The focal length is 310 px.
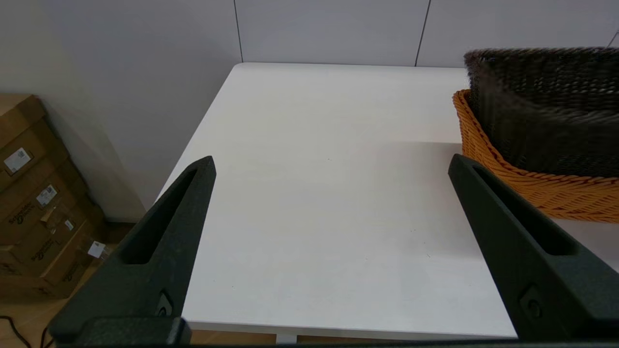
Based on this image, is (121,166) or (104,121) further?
(121,166)

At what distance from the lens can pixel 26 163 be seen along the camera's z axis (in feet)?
2.766

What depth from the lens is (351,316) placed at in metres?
0.287

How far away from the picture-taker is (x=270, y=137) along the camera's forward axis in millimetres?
502

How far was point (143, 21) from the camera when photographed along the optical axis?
2.208 ft

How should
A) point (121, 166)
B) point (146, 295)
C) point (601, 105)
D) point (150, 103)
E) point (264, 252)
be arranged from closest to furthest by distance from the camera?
1. point (146, 295)
2. point (264, 252)
3. point (601, 105)
4. point (150, 103)
5. point (121, 166)

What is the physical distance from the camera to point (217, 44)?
70.3 cm

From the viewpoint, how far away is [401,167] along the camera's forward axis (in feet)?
1.485

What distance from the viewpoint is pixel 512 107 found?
1.040ft

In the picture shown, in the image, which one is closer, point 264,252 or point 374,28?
point 264,252

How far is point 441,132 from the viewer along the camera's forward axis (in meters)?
0.526

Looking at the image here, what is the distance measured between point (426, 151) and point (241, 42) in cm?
48.2

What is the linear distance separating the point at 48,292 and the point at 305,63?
3.541 ft

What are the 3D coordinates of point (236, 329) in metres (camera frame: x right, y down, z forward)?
(-0.071, 0.139, 0.285)

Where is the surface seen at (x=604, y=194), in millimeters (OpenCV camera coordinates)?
(318, 18, 338)

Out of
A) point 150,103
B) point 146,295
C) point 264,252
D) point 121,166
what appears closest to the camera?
point 146,295

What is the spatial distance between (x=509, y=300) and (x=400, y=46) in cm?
70.8

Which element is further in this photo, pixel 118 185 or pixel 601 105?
pixel 118 185

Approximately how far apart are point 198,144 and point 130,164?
0.614 metres

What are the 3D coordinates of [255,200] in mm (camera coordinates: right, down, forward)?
(-75, 29, 396)

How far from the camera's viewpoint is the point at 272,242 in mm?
347

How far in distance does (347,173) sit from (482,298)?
0.722 feet

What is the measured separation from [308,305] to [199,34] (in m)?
0.643
